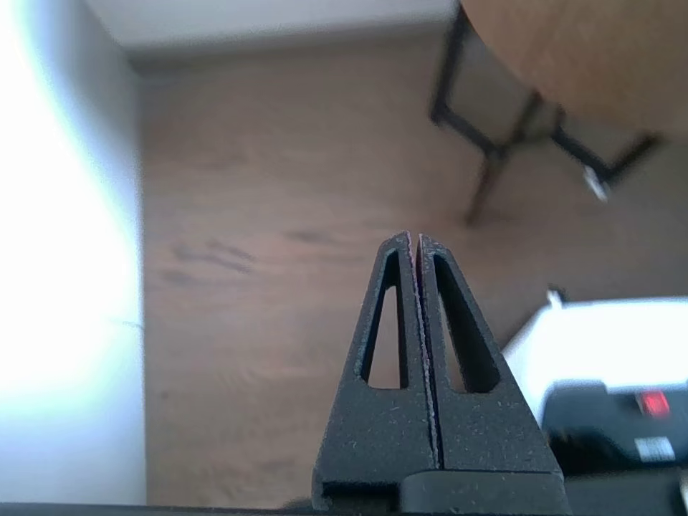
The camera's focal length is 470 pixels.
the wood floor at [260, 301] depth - 86 centimeters.
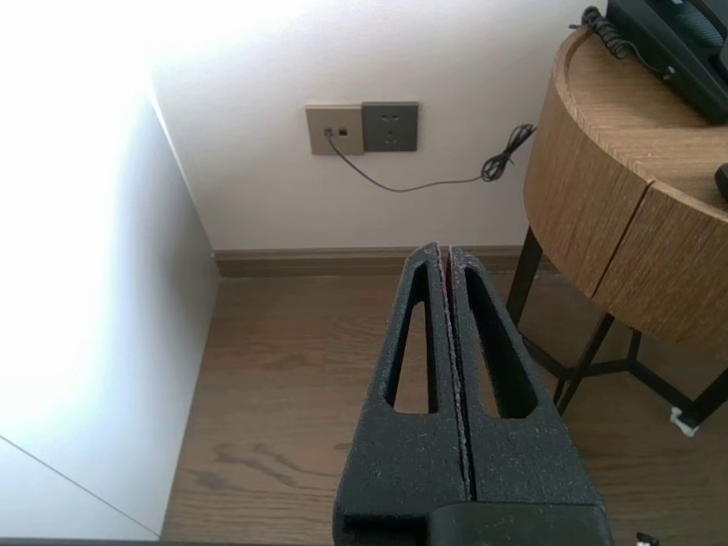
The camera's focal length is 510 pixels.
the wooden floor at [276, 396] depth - 90 centimeters.
